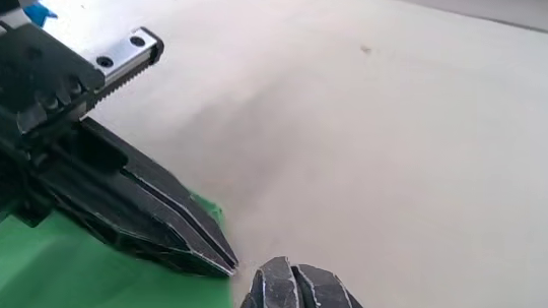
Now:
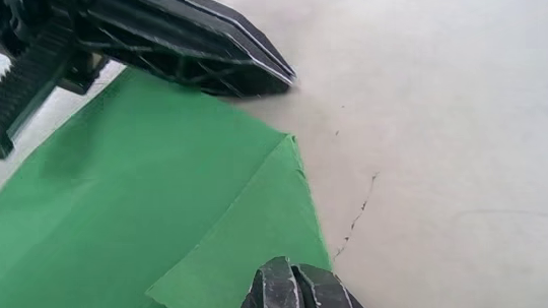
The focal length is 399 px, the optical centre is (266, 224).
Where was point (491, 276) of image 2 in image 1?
out of view
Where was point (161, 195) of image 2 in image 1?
hidden
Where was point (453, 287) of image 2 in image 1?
out of view
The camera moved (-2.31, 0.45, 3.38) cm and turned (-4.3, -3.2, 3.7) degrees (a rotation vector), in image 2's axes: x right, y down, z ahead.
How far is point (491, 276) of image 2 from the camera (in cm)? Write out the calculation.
Same point in image 1: out of view, so can't triangulate
Depth by eye ~ 9.9 cm
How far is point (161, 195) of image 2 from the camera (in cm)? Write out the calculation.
Same point in image 1: hidden, so can't triangulate
Depth by eye ~ 13.0 cm
